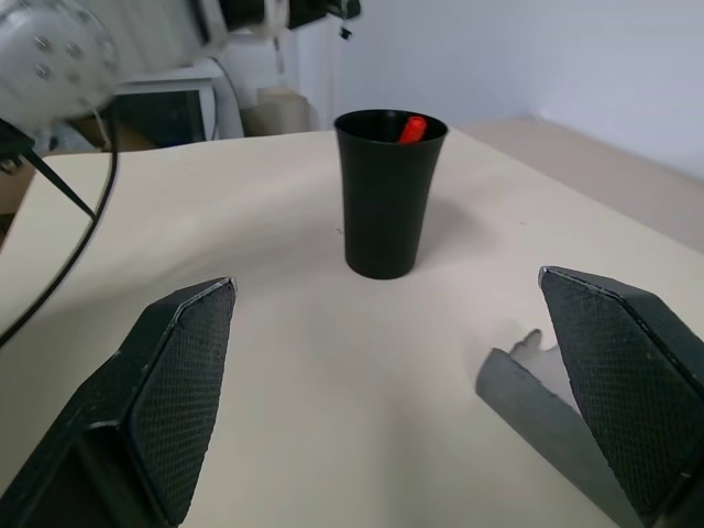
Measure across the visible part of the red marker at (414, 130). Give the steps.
Actual span ≈ 1.8 cm
Edges: (409, 143), (420, 117)
Span in the image = √((420 − 409)² + (143 − 117)²) = 28 px
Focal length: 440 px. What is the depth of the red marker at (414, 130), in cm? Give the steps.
Depth = focal length × actual span / span in the image = 440 × 1.8 / 28 = 28.3 cm
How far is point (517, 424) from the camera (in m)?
0.23
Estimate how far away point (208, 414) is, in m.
0.08
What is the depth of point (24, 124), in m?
0.19
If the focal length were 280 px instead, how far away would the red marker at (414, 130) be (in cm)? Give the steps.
Depth = focal length × actual span / span in the image = 280 × 1.8 / 28 = 18.0 cm
